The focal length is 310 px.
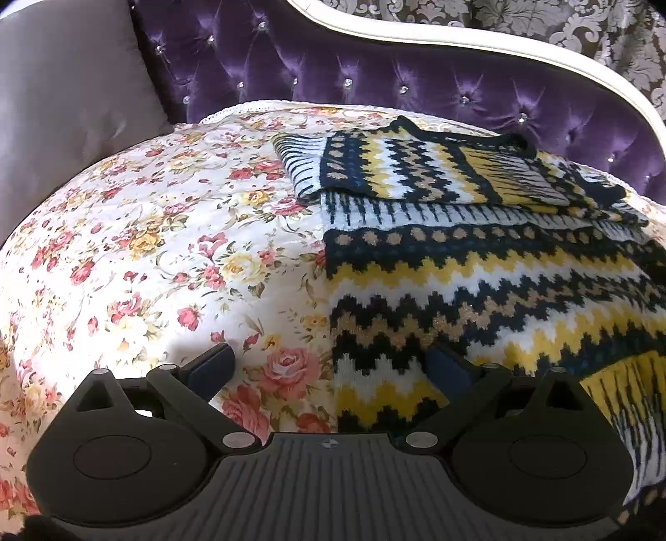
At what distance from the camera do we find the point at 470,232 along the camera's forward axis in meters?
0.20

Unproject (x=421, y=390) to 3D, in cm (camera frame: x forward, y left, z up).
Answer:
(12.7, -4.1, -5.0)

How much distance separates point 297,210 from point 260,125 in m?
0.24

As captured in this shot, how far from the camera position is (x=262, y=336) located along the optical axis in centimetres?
15.3

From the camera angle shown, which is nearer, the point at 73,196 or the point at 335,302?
the point at 335,302

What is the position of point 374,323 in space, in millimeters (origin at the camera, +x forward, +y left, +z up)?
(149, -22, -22)

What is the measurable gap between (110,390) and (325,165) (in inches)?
7.85

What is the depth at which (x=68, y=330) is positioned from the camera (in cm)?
15.7

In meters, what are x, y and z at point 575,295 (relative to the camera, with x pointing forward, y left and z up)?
(0.150, -0.155, -0.011)

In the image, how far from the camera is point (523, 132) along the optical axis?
37.0cm

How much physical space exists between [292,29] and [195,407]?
559mm

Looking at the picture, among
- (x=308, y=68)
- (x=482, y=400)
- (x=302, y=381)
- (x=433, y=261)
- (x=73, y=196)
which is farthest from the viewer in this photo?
(x=308, y=68)

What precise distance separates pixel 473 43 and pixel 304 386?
0.52m

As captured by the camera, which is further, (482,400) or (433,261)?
(433,261)

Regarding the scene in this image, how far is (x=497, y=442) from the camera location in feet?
0.18

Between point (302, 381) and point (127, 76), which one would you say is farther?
point (127, 76)

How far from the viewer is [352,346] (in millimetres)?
140

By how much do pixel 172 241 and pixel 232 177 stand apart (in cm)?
9.4

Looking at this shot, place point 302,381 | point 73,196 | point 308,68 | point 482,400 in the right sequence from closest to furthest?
1. point 482,400
2. point 302,381
3. point 73,196
4. point 308,68

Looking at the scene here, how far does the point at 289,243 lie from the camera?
199mm

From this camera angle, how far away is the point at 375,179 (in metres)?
0.22

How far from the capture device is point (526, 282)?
16.5 cm

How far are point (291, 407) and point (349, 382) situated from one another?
2.9cm
